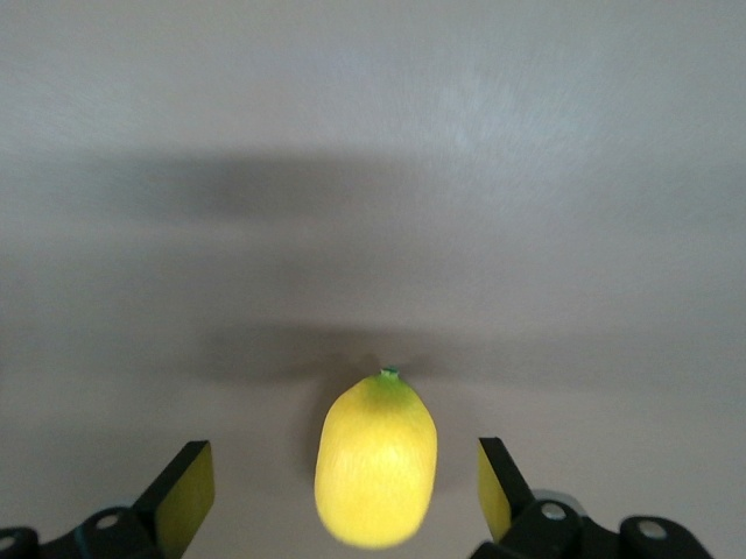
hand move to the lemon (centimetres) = right by 1, down by 2, forward by 3
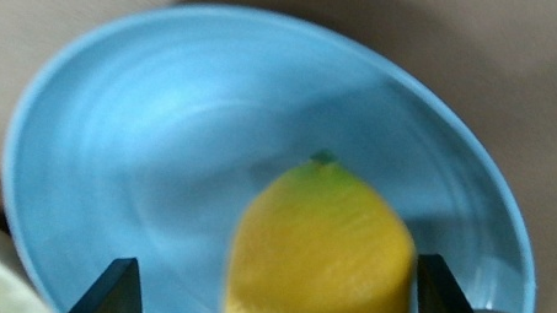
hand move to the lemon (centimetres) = right by 1, up by 1, back by 2
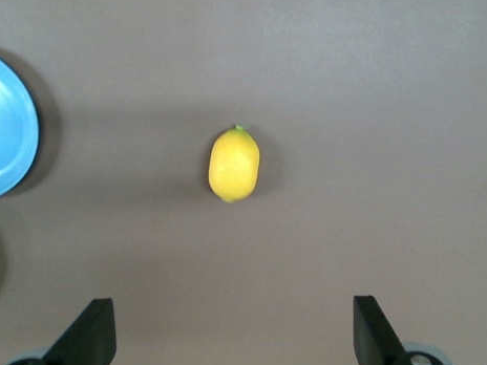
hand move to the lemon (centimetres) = left by 2, up by 2, forward by 30
